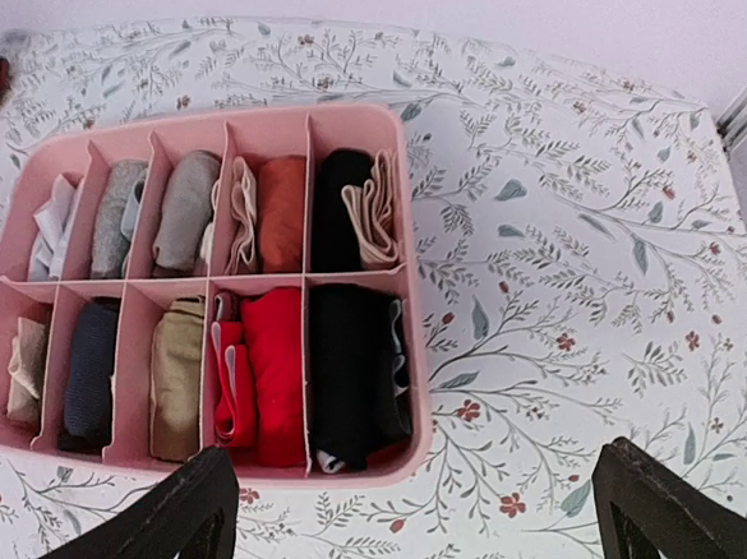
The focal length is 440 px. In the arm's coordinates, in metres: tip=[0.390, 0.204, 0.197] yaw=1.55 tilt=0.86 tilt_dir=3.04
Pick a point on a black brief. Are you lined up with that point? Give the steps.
Black brief: pixel (345, 374)
Where the gripper would land if lowered vertically: (393, 449)
Gap right in the picture: about -0.027 m
Gap up in the picture: about 0.041 m
Picture right, in the arm's axes = (cos(yaw), sin(yaw)) = (cos(1.55), sin(1.55)) = (0.021, 1.000)
Picture up, in the arm's axes = (-sin(yaw), cos(yaw)) = (-1.000, 0.021)
Move = gap right * picture right + gap up * picture up = -0.027 * (0.021, 1.000) + 0.041 * (-1.000, 0.021) = (-0.042, -0.026) m
Goal = tip + move = (0.390, 0.204) + (-0.042, -0.026) = (0.348, 0.178) m
Length of the move = sqrt((-0.042)^2 + (-0.026)^2) = 0.049 m
Lined up (within 0.02 m)? 0.049 >= 0.02, so no
